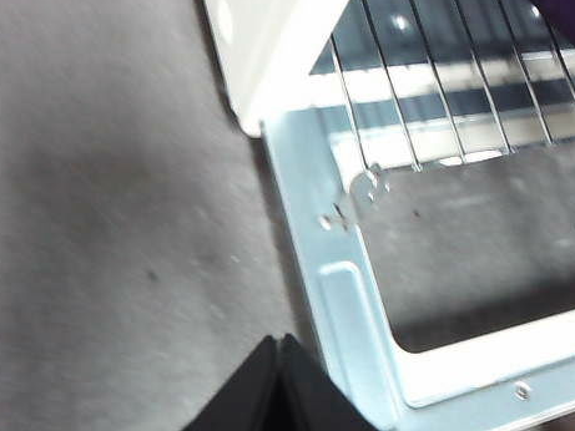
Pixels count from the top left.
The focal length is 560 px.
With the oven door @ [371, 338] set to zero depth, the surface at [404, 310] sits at 6 cm.
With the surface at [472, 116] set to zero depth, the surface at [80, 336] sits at -6 cm.
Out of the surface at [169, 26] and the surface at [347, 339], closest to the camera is the surface at [347, 339].
